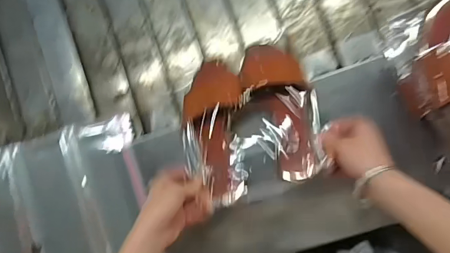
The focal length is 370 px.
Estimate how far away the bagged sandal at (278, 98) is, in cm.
52.9
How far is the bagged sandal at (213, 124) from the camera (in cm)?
53.9
